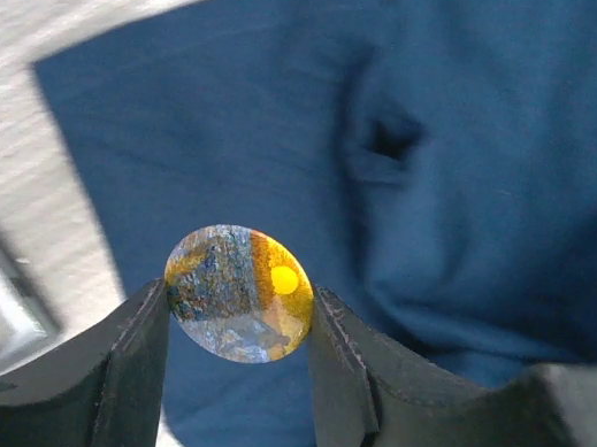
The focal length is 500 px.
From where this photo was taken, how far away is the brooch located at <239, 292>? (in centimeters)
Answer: 13.2 cm
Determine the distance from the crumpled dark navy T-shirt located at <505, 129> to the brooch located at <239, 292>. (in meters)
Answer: 0.205 m
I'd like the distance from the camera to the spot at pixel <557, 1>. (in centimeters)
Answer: 25.1 cm
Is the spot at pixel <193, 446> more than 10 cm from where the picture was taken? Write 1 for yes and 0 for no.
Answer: 1
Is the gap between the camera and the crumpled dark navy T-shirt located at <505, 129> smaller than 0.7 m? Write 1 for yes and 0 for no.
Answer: 1
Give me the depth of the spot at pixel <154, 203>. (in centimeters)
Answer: 25.0 cm
